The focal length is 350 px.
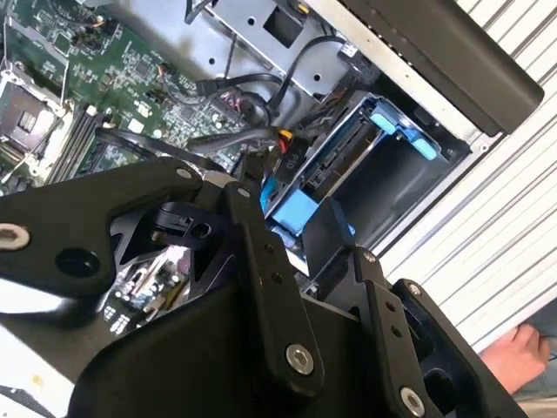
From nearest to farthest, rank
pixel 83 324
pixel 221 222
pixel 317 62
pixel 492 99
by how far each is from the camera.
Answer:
pixel 83 324 → pixel 221 222 → pixel 492 99 → pixel 317 62

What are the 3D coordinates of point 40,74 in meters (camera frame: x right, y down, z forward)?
(-0.238, -0.134, 0.342)

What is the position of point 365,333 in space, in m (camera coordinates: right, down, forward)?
(0.022, 0.031, 0.086)

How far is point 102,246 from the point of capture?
68mm

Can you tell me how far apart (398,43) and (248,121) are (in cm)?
19.4

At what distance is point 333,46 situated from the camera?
0.242 metres

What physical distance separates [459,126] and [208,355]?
0.186 meters

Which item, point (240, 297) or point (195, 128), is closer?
point (240, 297)

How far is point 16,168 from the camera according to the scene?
0.378 metres

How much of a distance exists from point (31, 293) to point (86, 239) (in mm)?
14

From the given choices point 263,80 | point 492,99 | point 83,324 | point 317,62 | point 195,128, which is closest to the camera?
point 83,324

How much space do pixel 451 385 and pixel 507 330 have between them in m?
0.446

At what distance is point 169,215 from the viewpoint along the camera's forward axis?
0.329 feet

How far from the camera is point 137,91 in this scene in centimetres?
34.2

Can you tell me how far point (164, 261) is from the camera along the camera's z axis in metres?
0.400

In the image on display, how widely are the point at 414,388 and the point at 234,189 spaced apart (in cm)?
7.7

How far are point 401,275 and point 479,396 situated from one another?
0.353m

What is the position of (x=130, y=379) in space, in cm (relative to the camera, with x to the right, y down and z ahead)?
(-2.3, 2.7, 5.4)

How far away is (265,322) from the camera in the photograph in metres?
0.068

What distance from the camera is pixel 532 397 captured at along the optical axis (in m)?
0.616

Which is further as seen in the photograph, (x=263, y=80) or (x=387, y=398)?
(x=263, y=80)

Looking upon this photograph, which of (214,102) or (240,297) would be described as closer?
(240,297)

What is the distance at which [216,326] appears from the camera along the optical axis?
7.0 cm
